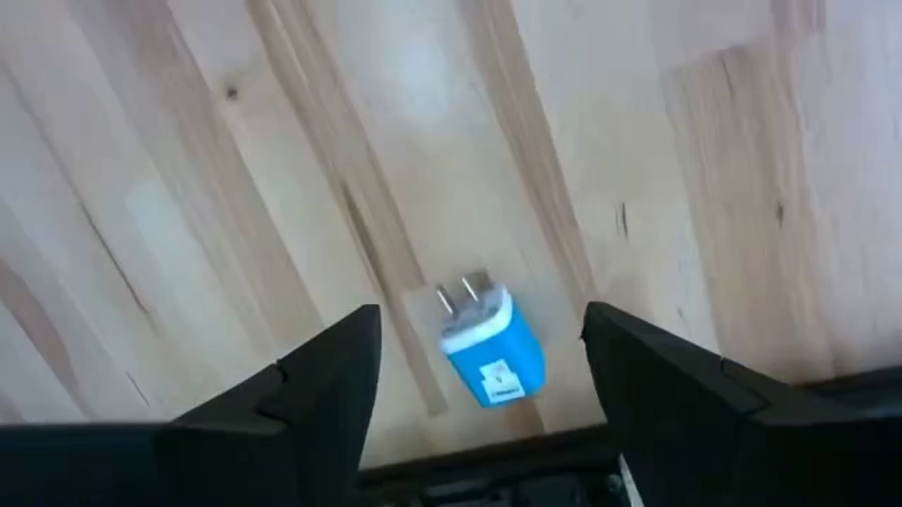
[request] Is the fingertip distance to the small blue plug adapter shorter than 11 centimeters?
[reply] yes
